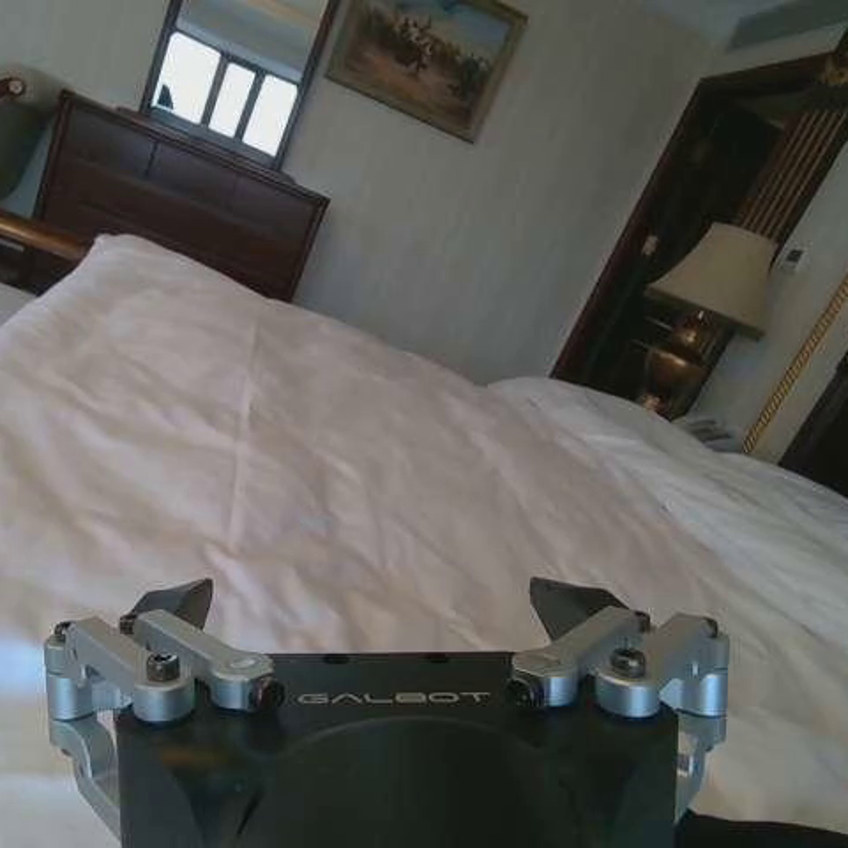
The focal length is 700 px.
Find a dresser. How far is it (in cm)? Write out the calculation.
Location: (122, 172)
Edge pixels: (48, 155), (312, 241)
Size in the image = √((312 - 48)² + (241 - 155)²) = 278 px
True size ≈ 113.2 cm
Depth = focal length × true size / size in the image = 700 × 113.2 / 278 = 285.0 cm
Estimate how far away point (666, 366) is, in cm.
258.3
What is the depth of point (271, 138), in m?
3.310
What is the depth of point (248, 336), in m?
1.103
